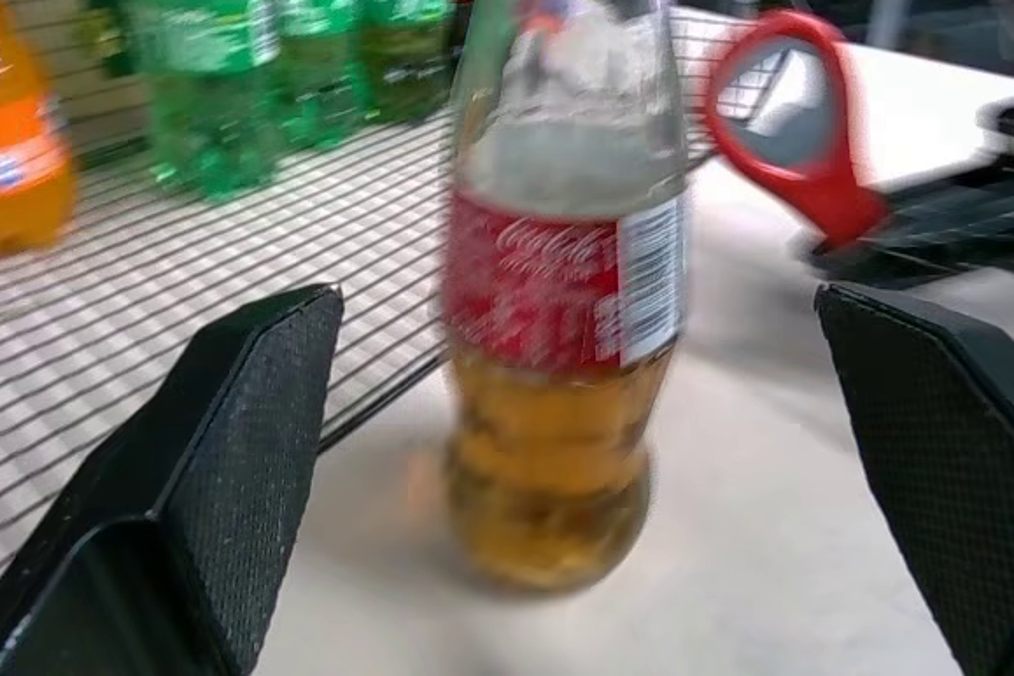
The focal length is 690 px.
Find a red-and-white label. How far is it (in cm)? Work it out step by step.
Pixel: (549, 295)
Endpoints: (444, 280), (682, 287)
Size in pixels = √((682 - 444)² + (287 - 280)²) = 238 px
Actual size ≈ 5.0 cm
Depth = focal length × actual size / size in pixels = 690 × 5.0 / 238 = 14.5 cm
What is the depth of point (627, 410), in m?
0.152
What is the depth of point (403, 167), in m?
0.382
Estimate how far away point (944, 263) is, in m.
0.227
